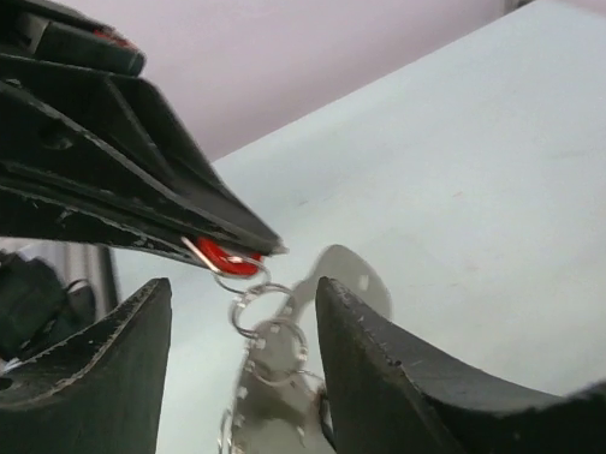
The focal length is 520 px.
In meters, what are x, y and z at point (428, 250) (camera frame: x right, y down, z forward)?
(0.118, 0.022, 0.511)

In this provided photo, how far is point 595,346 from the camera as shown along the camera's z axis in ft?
1.324

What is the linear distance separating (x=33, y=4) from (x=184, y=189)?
0.070m

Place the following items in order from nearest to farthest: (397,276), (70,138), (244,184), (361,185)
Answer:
(70,138), (397,276), (361,185), (244,184)

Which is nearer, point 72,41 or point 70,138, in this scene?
point 70,138

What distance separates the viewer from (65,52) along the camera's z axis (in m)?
0.151

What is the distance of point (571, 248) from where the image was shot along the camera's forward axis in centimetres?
47.1

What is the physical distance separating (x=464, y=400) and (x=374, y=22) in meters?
0.795

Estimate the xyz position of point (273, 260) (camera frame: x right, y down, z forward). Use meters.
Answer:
(-0.033, 0.036, 0.560)

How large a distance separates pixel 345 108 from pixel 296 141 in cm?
8.7

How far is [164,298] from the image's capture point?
4.95 inches

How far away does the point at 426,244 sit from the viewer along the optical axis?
1.696ft

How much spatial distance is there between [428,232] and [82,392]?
1.593 feet

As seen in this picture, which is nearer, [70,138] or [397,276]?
[70,138]

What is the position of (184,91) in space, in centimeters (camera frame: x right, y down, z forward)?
(-17.2, -19.5, 73.3)

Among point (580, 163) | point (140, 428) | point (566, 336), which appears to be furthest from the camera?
point (580, 163)

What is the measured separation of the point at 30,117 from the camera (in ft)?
0.400

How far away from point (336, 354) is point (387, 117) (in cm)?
60.3

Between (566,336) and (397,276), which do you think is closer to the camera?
(566,336)

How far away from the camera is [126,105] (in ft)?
0.538

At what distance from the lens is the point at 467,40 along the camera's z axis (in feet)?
2.505

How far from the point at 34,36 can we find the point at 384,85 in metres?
0.647

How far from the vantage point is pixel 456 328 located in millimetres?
444
